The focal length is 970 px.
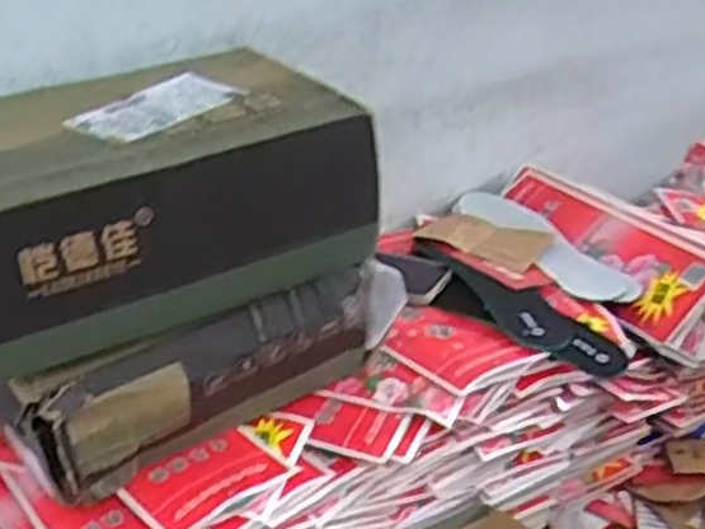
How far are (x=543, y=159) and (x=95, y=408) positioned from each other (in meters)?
0.846

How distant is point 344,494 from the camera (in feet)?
2.629

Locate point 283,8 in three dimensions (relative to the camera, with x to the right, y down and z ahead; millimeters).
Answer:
(-66, -248, 938)

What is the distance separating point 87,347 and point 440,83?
1.834 feet

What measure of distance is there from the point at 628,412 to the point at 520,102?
413 mm

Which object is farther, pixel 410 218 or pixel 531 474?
pixel 410 218

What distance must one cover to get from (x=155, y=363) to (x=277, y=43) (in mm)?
381

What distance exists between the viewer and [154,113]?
75.4cm

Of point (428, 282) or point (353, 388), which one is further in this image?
point (428, 282)

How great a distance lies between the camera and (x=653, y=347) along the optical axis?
102.8cm

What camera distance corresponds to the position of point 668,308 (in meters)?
1.019

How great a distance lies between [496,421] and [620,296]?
0.738 feet

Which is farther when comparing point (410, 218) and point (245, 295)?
point (410, 218)

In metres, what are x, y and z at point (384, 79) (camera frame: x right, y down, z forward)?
(0.034, -0.198, 1.041)

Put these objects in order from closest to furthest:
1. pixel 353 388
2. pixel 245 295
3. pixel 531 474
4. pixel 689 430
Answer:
pixel 245 295, pixel 353 388, pixel 531 474, pixel 689 430

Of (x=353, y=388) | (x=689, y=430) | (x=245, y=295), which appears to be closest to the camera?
(x=245, y=295)

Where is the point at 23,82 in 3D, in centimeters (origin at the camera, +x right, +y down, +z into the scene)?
(-27.1, -15.0, 79.5)

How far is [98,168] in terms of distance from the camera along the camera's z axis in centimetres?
66.5

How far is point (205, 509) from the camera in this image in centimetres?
73.6

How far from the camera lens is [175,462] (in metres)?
0.776

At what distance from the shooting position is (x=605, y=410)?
3.203 feet

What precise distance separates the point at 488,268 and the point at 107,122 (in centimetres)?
46.7

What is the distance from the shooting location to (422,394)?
0.851 meters
